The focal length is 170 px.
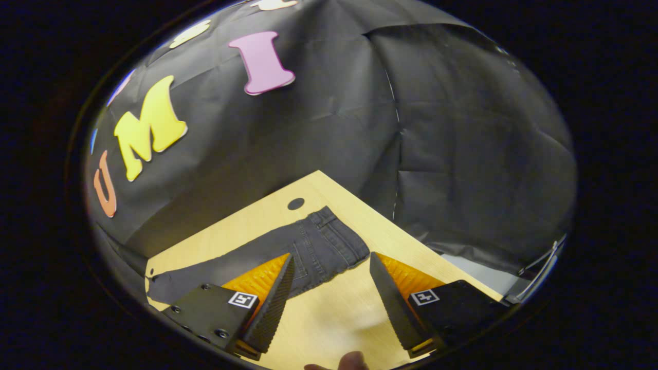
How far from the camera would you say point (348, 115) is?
516 millimetres

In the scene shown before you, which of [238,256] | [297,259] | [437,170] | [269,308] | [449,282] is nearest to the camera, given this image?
[269,308]

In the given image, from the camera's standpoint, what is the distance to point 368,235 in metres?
0.27

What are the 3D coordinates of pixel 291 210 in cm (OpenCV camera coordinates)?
(-10.1, 6.4, 43.0)

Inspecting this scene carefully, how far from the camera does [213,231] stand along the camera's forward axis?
0.45 m

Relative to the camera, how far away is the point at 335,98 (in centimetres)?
47.4

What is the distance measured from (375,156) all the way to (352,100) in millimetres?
256

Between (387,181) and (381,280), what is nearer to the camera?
(381,280)

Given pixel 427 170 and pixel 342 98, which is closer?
pixel 342 98

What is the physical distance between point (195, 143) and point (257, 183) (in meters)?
0.27

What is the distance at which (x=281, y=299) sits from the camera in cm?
8.5

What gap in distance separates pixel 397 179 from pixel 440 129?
35.2 centimetres

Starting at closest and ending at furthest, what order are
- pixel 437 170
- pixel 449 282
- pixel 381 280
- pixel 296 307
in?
pixel 381 280, pixel 449 282, pixel 296 307, pixel 437 170

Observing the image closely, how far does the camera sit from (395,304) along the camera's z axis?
0.220ft

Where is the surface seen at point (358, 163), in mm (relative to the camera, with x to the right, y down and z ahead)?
(107, -113, 607)

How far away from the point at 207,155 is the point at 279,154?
237mm

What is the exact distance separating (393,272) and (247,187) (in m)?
0.53

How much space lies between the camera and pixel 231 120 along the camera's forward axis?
37.2 cm

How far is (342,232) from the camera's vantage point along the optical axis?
0.930ft

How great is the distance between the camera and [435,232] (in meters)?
0.81

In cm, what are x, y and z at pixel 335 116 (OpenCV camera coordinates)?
(2.0, -27.7, 50.7)

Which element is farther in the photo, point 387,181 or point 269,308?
point 387,181

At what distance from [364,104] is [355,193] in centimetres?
39.8
